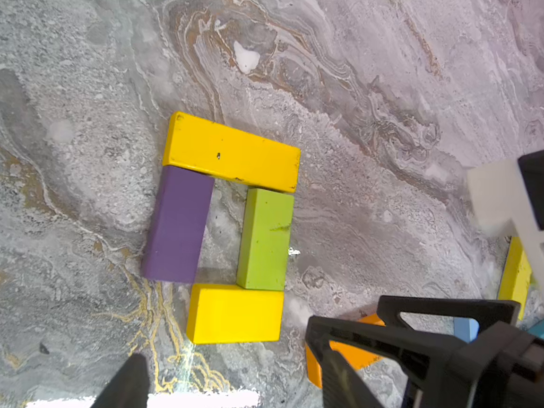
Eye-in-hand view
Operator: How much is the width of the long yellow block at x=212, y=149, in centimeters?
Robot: 3.0 centimeters
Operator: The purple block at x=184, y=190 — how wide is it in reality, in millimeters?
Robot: 30 millimeters
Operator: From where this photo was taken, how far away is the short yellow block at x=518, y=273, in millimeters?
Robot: 353 millimeters
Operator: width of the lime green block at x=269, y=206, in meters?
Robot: 0.032 meters
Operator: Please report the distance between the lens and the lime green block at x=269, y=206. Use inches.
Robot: 8.2 inches
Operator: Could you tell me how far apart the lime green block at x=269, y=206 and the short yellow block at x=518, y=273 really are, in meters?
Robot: 0.336 meters
